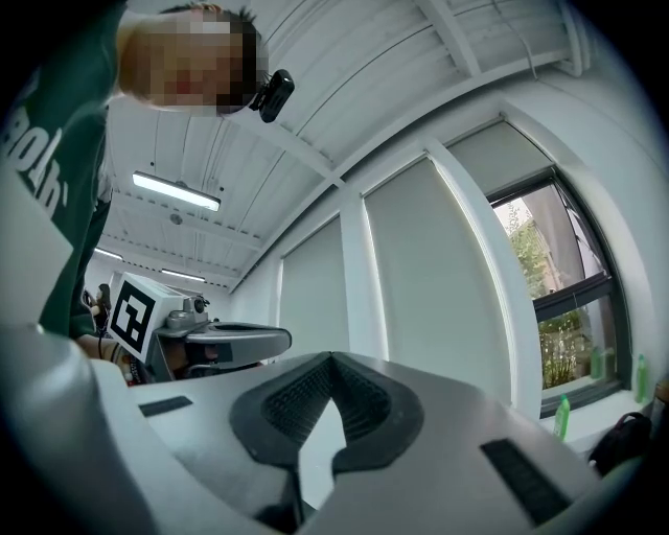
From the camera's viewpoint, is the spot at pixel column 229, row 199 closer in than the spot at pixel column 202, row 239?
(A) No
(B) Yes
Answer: (B) Yes
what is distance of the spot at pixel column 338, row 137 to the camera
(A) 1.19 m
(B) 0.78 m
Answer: (A) 1.19 m
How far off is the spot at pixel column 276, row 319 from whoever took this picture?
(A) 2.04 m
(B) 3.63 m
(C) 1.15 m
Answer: (A) 2.04 m
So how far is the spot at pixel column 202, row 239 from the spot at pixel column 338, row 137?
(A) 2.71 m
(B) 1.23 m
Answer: (A) 2.71 m
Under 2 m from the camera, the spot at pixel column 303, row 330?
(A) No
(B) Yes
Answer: (B) Yes
